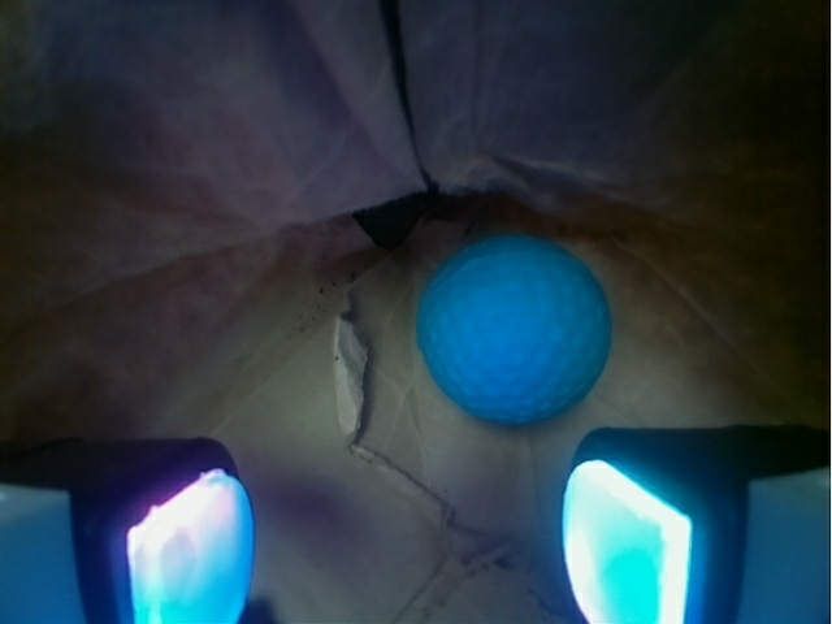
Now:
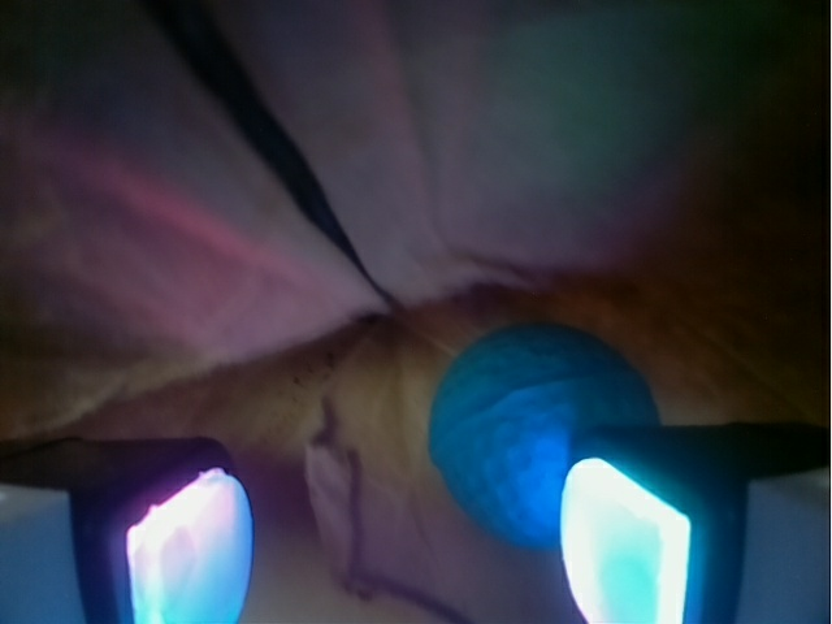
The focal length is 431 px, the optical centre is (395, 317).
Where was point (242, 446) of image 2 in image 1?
[267, 333]
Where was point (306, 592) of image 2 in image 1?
[307, 454]
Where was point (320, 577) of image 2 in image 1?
[320, 444]
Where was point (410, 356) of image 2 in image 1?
[417, 278]
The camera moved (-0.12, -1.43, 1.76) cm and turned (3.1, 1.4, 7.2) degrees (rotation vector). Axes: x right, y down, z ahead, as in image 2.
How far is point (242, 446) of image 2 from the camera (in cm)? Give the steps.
Same point in image 1: (267, 333)
Lens distortion: small
With the camera's turn undone = (267, 333) rotated by (-3.1, -1.4, -7.2) degrees = (259, 373)
Shift in y = 373 - 446 = -73 px
Pixels from centre = 373 - 317 = 56 px
Depth = (focal length × move down - pixels from centre × move ahead) / shift = (431 × (-1.43) - 56 × 1.76) / (-73) = (-616.33 - 98.56) / (-73) = -714.89 / (-73) = 9.8 cm
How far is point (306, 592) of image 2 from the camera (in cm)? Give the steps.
Same point in image 1: (307, 454)
Lens distortion: too large to triangulate
Depth ≈ 8.5 cm
